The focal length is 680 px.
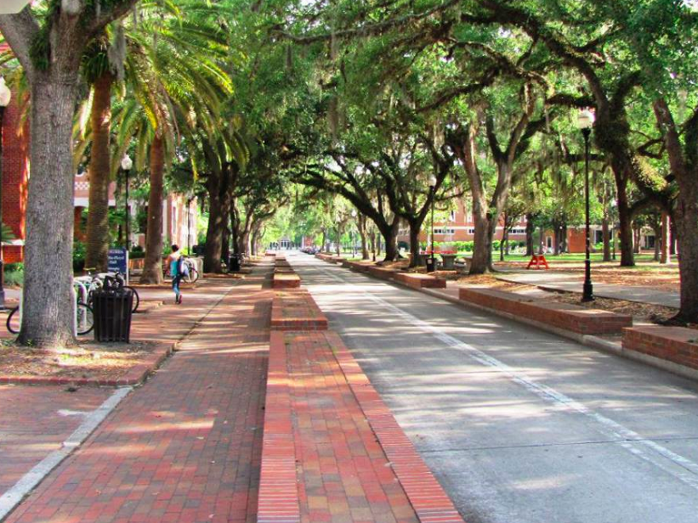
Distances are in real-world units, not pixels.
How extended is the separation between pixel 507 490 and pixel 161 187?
72.4ft

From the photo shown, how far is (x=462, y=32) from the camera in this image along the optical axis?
1767 centimetres

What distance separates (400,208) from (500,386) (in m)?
34.8

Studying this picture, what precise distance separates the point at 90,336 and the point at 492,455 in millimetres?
8891

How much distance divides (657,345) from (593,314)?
288 cm

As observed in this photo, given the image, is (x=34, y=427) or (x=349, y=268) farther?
(x=349, y=268)

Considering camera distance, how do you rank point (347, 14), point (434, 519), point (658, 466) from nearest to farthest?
point (434, 519)
point (658, 466)
point (347, 14)

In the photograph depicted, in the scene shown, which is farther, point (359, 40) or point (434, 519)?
point (359, 40)

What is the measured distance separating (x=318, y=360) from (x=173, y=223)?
206ft

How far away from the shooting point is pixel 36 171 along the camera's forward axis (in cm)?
941

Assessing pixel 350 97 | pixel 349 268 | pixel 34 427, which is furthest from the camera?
pixel 349 268

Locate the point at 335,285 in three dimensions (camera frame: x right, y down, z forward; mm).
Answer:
(-585, 1042, 29062)

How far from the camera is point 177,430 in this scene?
6.45 meters

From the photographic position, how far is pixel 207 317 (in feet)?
54.2

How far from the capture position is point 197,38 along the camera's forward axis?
19.0m

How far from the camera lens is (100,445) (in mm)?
5980

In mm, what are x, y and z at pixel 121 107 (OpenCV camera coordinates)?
(-8370, -5669, 24828)

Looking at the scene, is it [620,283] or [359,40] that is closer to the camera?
[359,40]

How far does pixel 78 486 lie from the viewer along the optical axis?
495cm

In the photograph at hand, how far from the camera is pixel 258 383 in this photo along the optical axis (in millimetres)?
8711

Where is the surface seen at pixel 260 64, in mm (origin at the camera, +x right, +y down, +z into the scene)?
(-2361, -5278, 18047)

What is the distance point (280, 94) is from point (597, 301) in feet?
33.1

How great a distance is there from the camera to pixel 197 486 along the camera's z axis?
4945 millimetres
